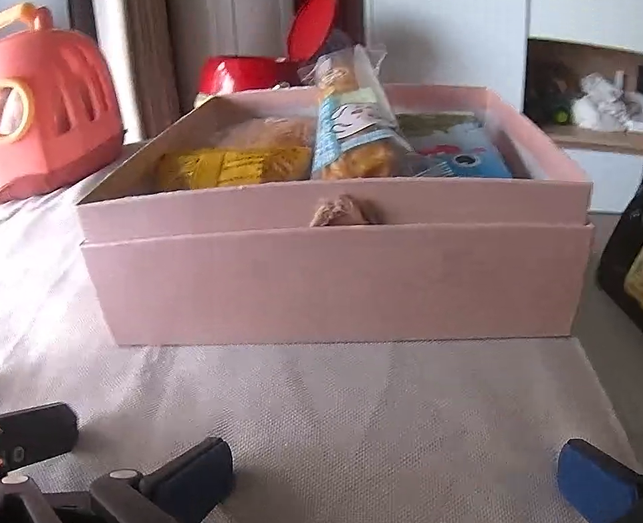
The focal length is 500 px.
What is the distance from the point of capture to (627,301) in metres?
0.38

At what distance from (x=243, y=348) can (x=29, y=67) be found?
34.6 cm

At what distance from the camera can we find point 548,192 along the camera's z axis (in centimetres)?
15.9

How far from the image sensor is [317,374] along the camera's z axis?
18.2 centimetres

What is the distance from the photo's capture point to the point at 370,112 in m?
0.20

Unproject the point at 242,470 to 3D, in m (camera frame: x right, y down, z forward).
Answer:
(-0.027, 0.065, 0.147)

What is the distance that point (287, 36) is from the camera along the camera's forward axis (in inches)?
49.34

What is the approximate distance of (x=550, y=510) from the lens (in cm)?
12.0

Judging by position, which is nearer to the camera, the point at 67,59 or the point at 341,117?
the point at 341,117

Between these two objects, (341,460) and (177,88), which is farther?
(177,88)

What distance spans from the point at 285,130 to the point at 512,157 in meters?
0.13

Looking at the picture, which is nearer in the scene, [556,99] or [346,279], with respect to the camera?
[346,279]

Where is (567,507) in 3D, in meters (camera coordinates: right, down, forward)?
(0.071, 0.071, 0.119)

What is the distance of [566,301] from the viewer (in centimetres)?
17.6

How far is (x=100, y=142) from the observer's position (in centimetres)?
42.5

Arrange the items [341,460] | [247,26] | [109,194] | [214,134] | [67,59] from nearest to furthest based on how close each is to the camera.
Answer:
[341,460] < [109,194] < [214,134] < [67,59] < [247,26]

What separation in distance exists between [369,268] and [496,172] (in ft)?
0.28

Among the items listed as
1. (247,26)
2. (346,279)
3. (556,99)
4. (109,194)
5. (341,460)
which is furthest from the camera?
(556,99)

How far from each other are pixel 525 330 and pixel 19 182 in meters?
0.43

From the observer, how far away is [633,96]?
4.855ft

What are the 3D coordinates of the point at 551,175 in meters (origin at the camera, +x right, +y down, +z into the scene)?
(0.096, -0.039, 0.195)

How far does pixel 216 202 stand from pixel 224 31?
47.16 inches

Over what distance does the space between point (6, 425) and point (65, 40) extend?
38.7 centimetres
